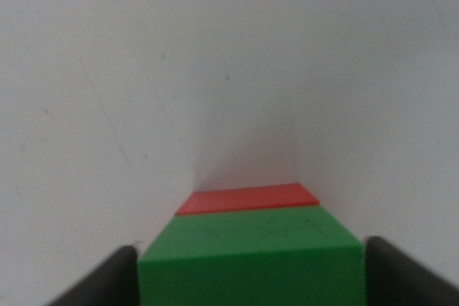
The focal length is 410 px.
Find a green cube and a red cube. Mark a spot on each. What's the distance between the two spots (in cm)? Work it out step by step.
Green cube: at (253, 269), depth ~ 10.0 cm
Red cube: at (246, 198), depth ~ 17.3 cm
Gap across the image ~ 1.1 cm
Depth gap = 17.3 - 10.0 = 7.3 cm
Straight-line distance = sqrt(gap across the image**2 + depth gap**2) = sqrt(1.1**2 + 7.3**2) = 7.4 cm
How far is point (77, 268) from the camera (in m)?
0.193
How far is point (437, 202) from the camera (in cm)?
19.0
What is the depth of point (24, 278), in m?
0.191
